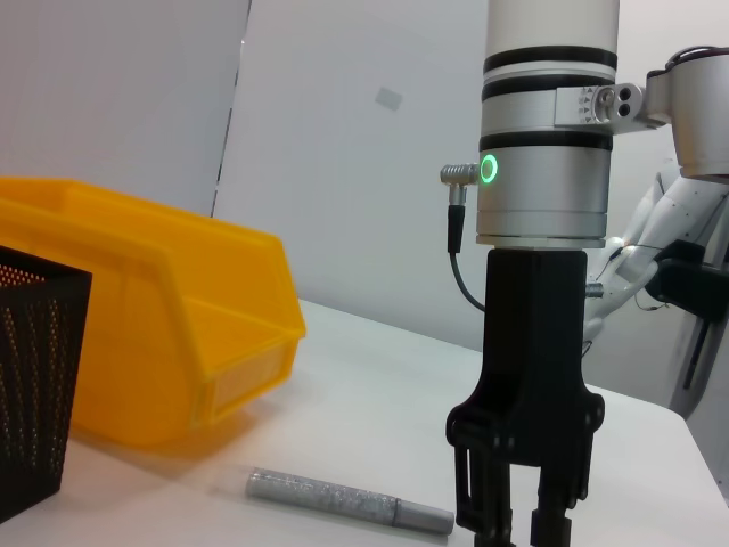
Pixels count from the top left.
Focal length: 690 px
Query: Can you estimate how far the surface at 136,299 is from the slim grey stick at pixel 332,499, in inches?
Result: About 5.9 in.
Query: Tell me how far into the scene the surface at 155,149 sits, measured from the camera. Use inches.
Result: About 29.7 in.
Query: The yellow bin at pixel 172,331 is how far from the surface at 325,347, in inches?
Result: About 12.9 in.
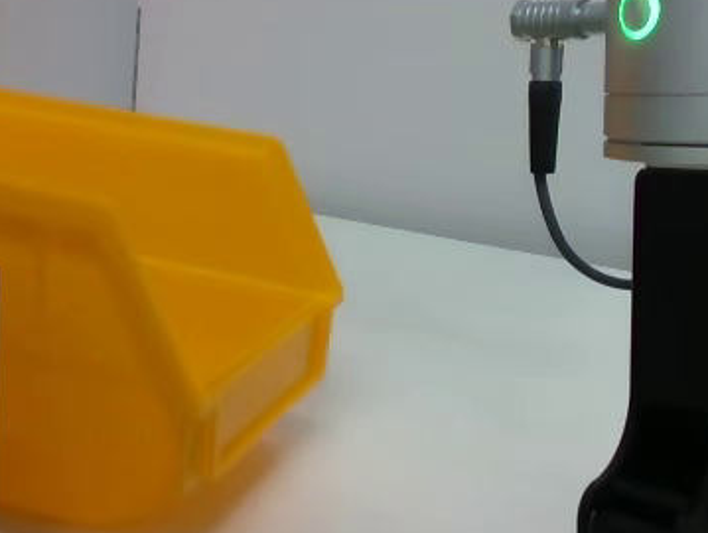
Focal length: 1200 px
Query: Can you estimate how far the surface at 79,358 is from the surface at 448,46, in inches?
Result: About 20.2 in.
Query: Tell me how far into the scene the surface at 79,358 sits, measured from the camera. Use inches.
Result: About 15.4 in.
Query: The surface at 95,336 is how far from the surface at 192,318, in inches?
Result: About 4.8 in.
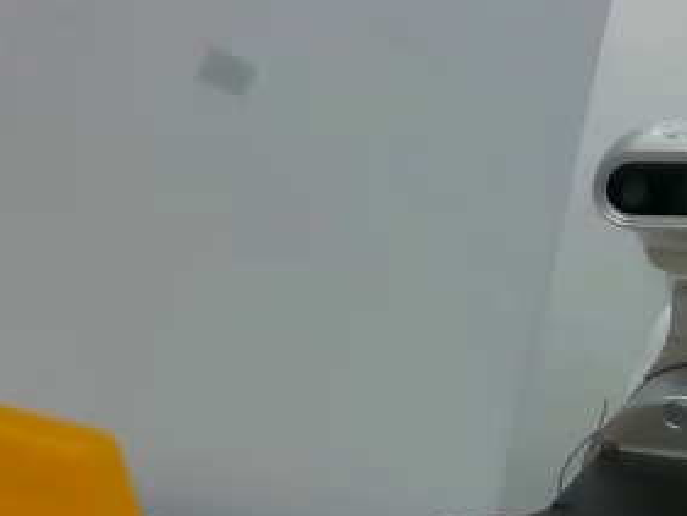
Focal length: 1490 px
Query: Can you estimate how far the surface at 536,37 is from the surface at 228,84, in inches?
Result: About 6.8 in.
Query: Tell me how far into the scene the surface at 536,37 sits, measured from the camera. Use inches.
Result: About 33.2 in.
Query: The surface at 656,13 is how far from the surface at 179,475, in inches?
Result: About 66.9 in.
